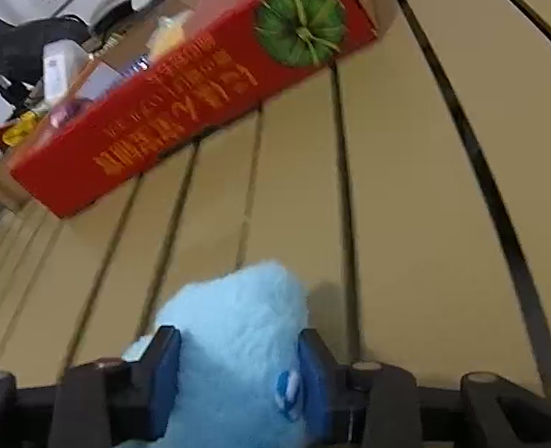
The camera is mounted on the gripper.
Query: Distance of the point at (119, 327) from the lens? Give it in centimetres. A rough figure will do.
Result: Looks like 27 centimetres.
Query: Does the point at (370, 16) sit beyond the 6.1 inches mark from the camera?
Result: Yes
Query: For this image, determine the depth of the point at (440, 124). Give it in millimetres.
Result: 222 millimetres from the camera.
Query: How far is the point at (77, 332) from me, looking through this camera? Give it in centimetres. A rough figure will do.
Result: About 30 centimetres.
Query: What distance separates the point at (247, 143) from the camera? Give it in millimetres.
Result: About 335 millimetres from the camera.
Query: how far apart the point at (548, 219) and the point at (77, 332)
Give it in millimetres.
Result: Close to 259 millimetres.
